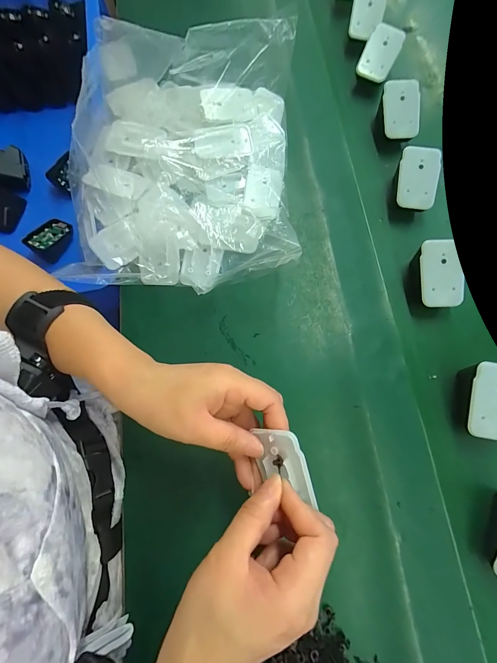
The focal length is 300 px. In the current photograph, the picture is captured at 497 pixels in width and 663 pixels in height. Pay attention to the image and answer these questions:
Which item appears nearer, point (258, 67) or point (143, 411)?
point (143, 411)

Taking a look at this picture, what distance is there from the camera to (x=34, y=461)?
0.177 m

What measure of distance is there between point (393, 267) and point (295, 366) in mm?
165

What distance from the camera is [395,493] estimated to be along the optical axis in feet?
0.920

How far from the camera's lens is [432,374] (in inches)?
12.28

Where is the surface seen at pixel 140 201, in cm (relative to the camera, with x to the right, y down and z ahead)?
(-12.5, -15.0, 34.7)

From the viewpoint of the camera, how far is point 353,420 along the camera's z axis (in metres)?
0.298

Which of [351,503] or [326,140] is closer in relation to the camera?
[351,503]

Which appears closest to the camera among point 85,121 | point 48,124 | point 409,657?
point 409,657

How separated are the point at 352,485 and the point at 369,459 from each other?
0.097 ft

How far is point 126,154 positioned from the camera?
0.357m

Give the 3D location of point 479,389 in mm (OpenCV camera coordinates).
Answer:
(209, 52, 273)

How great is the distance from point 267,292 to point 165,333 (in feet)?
0.435

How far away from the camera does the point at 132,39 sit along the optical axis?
337 millimetres

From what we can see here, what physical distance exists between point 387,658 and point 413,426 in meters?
0.189

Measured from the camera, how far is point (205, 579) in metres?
0.177

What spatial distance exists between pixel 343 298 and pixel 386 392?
0.108 metres

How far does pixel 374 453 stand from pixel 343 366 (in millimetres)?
87

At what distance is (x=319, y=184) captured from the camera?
0.366 meters

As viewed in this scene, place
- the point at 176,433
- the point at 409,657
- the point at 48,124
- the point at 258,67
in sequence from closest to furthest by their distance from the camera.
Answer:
the point at 176,433 < the point at 409,657 < the point at 258,67 < the point at 48,124

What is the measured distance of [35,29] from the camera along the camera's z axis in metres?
0.484

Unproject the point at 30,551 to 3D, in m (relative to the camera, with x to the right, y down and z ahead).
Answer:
(-0.112, 0.113, 0.155)

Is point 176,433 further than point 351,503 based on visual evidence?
No
